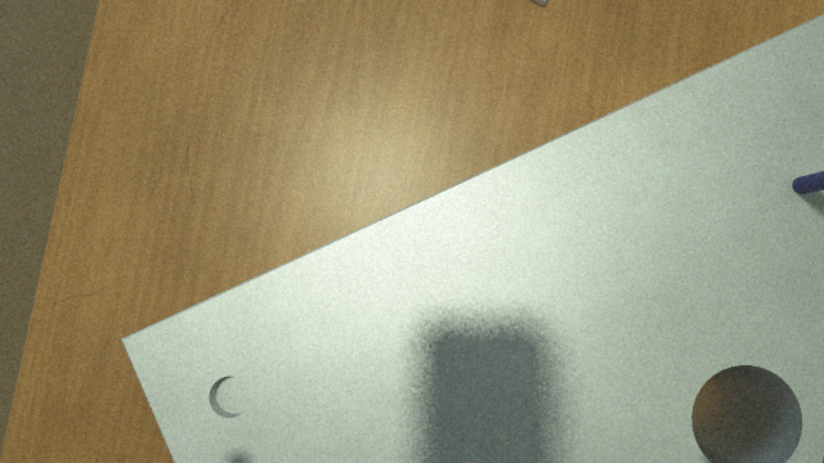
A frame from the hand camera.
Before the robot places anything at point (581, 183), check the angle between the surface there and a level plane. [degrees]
0
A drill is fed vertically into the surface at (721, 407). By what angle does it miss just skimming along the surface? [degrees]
0
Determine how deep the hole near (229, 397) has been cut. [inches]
0.2
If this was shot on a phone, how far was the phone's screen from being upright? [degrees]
86
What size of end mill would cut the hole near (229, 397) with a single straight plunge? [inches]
0.4
